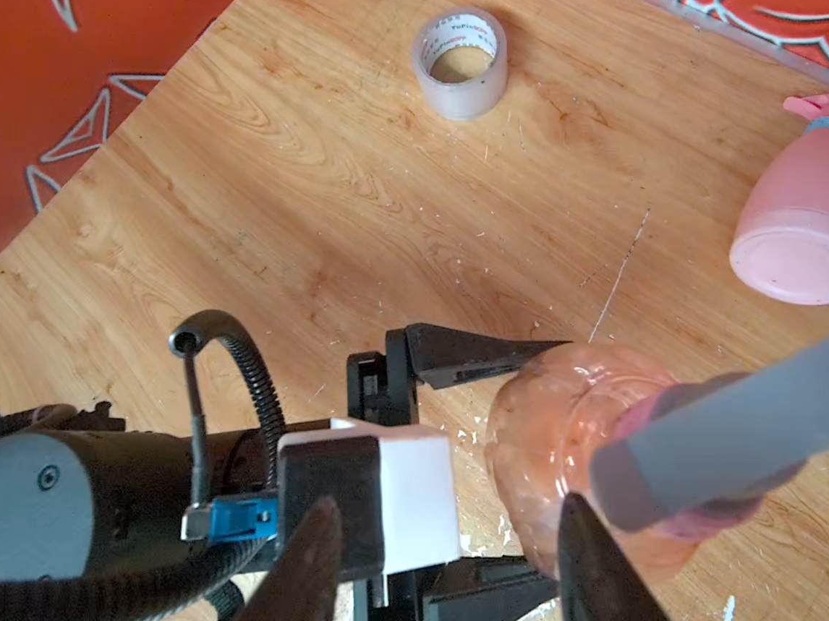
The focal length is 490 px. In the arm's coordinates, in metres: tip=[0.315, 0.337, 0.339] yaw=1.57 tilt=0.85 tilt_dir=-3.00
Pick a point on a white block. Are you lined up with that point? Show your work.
White block: at (417, 498)
Spot straight below the gripper: (516, 471)
Offset right in the image ≈ -0.017 m
Offset up in the image ≈ 0.001 m
Image right, in the arm's axes = (cos(yaw), sin(yaw)) = (cos(1.57), sin(1.57)) = (0.001, 1.000)
Image up, in the arm's axes = (-sin(yaw), cos(yaw)) = (-1.000, 0.001)
Move = offset right · image right + offset up · image up = -0.017 · (0.001, 1.000) + 0.001 · (-1.000, 0.001) = (-0.001, -0.017) m
New position = tip + move = (0.315, 0.337) + (-0.001, -0.017) = (0.314, 0.320) m
Length of the move = √((-0.001)² + (-0.017)²) = 0.017 m
Lined up (within 0.02 m)? 0.017 < 0.02, so yes
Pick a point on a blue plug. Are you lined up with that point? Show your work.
Blue plug: at (239, 518)
Spot straight below the gripper: (516, 471)
Offset right in the image ≈ -0.065 m
Offset up in the image ≈ -0.005 m
Image right, in the arm's axes = (cos(yaw), sin(yaw)) = (cos(1.57), sin(1.57)) = (0.001, 1.000)
Image up, in the arm's axes = (-sin(yaw), cos(yaw)) = (-1.000, 0.001)
Move = offset right · image right + offset up · image up = -0.065 · (0.001, 1.000) + (-0.005) · (-1.000, 0.001) = (0.005, -0.065) m
New position = tip + move = (0.315, 0.337) + (0.005, -0.065) = (0.320, 0.272) m
Length of the move = √(0.005² + (-0.065)²) = 0.065 m
Lined up (within 0.02 m)? 0.065 ≥ 0.02, so no
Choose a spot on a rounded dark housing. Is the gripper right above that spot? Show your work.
Rounded dark housing: at (20, 498)
Spot straight below the gripper: (516, 471)
Offset right in the image ≈ -0.138 m
Offset up in the image ≈ -0.002 m
Image right, in the arm's axes = (cos(yaw), sin(yaw)) = (cos(1.57), sin(1.57)) = (0.001, 1.000)
Image up, in the arm's axes = (-sin(yaw), cos(yaw)) = (-1.000, 0.001)
Move = offset right · image right + offset up · image up = -0.138 · (0.001, 1.000) + (-0.002) · (-1.000, 0.001) = (0.002, -0.138) m
New position = tip + move = (0.315, 0.337) + (0.002, -0.138) = (0.317, 0.199) m
Length of the move = √(0.002² + (-0.138)²) = 0.138 m
Lined up (within 0.02 m)? 0.138 ≥ 0.02, so no
